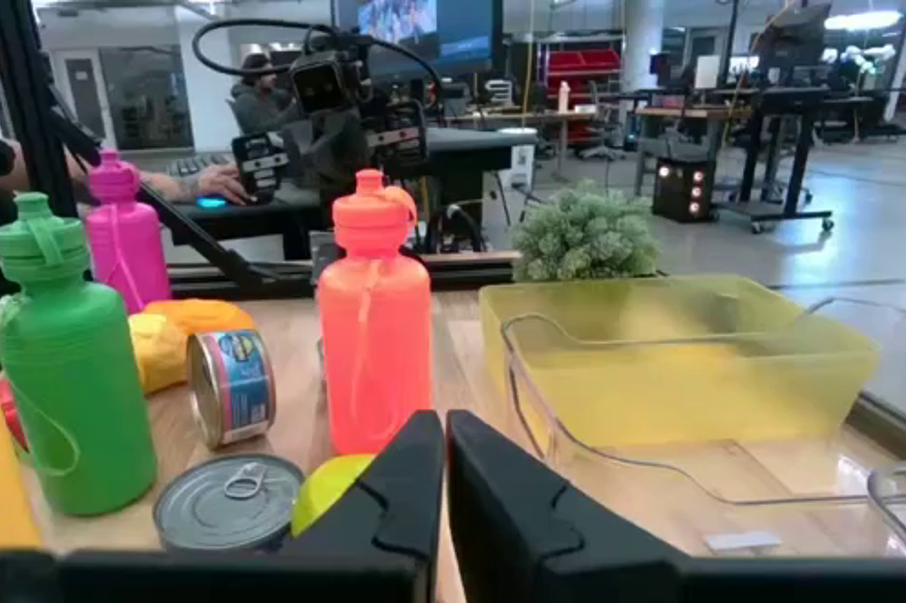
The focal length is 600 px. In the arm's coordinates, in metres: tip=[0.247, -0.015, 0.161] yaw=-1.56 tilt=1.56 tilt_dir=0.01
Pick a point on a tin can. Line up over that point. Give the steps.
Tin can: pixel (229, 364)
Where the gripper would land: below the picture
Offset right in the picture ≈ -0.122 m
Offset up in the picture ≈ 0.279 m
Picture right, in the arm's axes = (cos(yaw), sin(yaw)) = (cos(-1.56), sin(-1.56)) = (0.011, -1.000)
Picture up, in the arm's axes = (-sin(yaw), cos(yaw)) = (1.000, 0.011)
Move = offset right × picture right + offset up × picture up = -0.122 × (0.011, -1.000) + 0.279 × (1.000, 0.011) = (0.278, 0.125) m
Target = tip + move = (0.247, -0.015) + (0.278, 0.125) = (0.525, 0.110) m
Distance to move = √(0.278² + 0.125²) = 0.305 m
Lined up before the move (within 0.02 m)? 0.305 ≥ 0.02, so no
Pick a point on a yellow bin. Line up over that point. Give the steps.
Yellow bin: pixel (680, 359)
Where the gripper would land: below the picture
Offset right in the picture ≈ 0.184 m
Offset up in the picture ≈ 0.268 m
Picture right, in the arm's axes = (cos(yaw), sin(yaw)) = (cos(-1.56), sin(-1.56)) = (0.011, -1.000)
Picture up, in the arm's axes = (-sin(yaw), cos(yaw)) = (1.000, 0.011)
Move = offset right × picture right + offset up × picture up = 0.184 × (0.011, -1.000) + 0.268 × (1.000, 0.011) = (0.270, -0.181) m
Target = tip + move = (0.247, -0.015) + (0.270, -0.181) = (0.517, -0.196) m
Distance to move = √(0.270² + (-0.181)²) = 0.325 m
Lined up before the move (within 0.02 m)? 0.325 ≥ 0.02, so no
